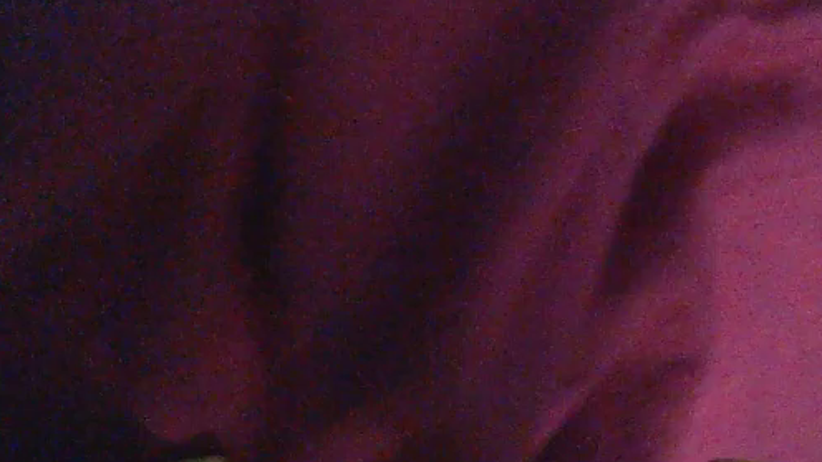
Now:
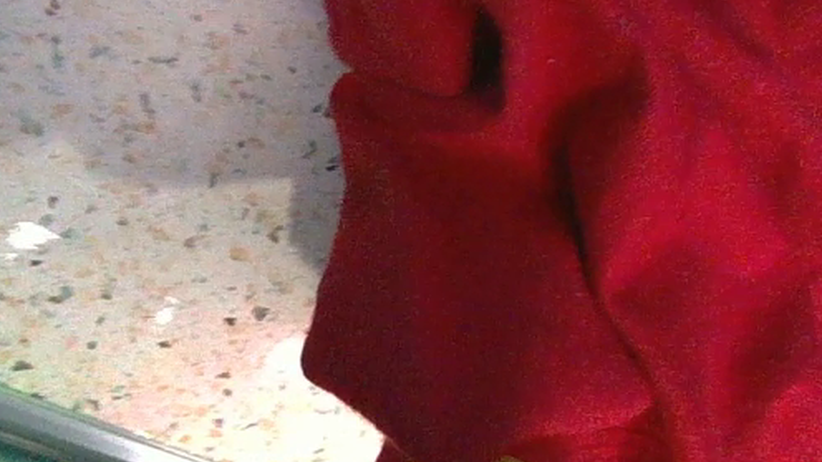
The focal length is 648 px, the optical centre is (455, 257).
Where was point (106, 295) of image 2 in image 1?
out of view
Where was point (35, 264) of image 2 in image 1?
out of view
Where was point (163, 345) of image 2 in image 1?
out of view
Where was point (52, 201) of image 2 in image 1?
out of view
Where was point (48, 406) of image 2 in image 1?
out of view
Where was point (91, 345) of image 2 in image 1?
out of view
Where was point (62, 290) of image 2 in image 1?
out of view
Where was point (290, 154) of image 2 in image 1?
out of view
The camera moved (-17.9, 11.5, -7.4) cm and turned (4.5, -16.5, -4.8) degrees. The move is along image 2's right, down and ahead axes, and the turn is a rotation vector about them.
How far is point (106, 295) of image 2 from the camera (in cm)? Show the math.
In image 1: out of view, so can't triangulate
Estimated depth ≈ 13.0 cm
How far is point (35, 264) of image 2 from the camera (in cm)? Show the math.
In image 1: out of view, so can't triangulate
Estimated depth ≈ 12.5 cm
